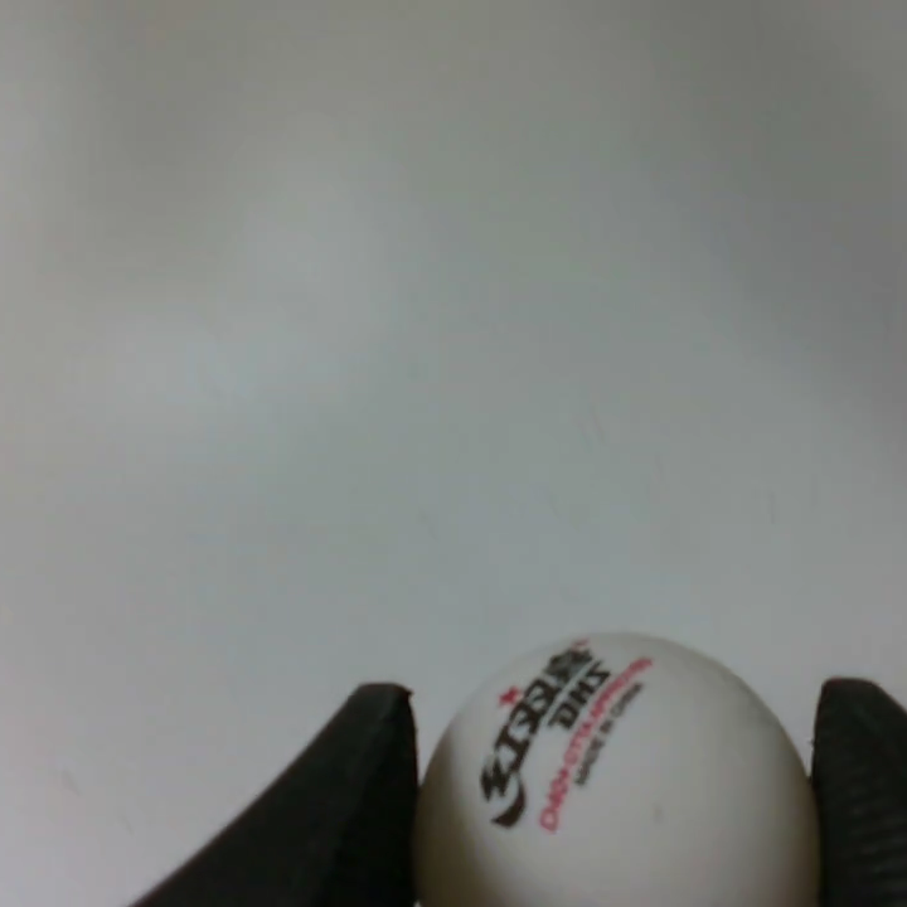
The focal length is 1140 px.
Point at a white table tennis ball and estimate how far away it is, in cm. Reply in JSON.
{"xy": [614, 789], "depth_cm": 9.6}
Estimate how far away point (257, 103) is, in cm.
20.1
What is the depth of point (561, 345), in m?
0.21
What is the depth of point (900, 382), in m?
0.20
